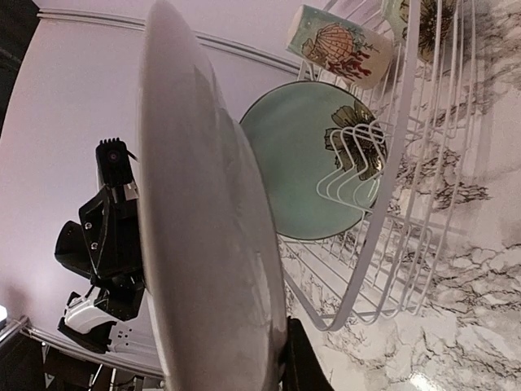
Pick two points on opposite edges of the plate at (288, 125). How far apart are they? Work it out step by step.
True size ≈ 19.5 cm
Opposite edges: (295, 82), (345, 230)
Apparent size = √((345 - 295)² + (230 - 82)²) = 156 px
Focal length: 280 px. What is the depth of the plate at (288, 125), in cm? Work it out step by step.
Distance from the camera = focal length · true size / apparent size = 280 · 19.5 / 156 = 35.0 cm
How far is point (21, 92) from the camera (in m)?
0.633
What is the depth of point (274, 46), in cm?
73.9
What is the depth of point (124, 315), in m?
0.348
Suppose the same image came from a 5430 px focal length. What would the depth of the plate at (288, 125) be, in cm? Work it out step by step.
Distance from the camera = focal length · true size / apparent size = 5430 · 19.5 / 156 = 678.8 cm
